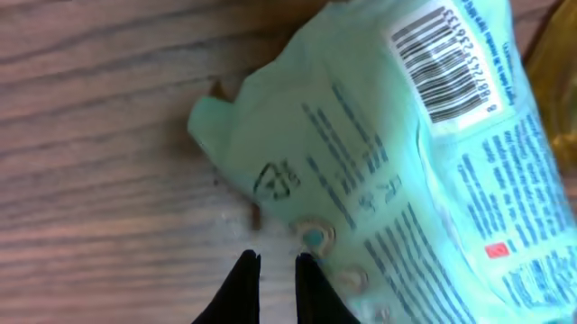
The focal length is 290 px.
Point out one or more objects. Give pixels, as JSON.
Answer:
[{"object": "mint-green crinkled packet", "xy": [406, 162]}]

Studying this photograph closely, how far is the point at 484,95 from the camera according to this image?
83 millimetres

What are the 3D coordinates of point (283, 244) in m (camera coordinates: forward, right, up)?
(0.112, -0.001, -0.032)

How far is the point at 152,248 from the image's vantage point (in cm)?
10.9

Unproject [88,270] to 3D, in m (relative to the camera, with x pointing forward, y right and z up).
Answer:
(0.112, -0.076, -0.042)

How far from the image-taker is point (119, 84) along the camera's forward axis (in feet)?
0.27

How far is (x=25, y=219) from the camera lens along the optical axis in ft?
0.33

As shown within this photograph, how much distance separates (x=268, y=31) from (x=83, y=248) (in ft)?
0.33

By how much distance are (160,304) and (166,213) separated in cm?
4.7

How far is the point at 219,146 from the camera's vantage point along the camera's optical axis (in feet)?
0.29

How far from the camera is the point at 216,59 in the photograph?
8.2 cm

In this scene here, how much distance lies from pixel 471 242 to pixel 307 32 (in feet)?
0.29

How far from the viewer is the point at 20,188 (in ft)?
0.31

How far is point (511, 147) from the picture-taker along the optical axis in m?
0.09

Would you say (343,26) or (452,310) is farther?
(452,310)

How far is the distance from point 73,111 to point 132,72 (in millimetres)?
22

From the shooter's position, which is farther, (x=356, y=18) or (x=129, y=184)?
(x=129, y=184)
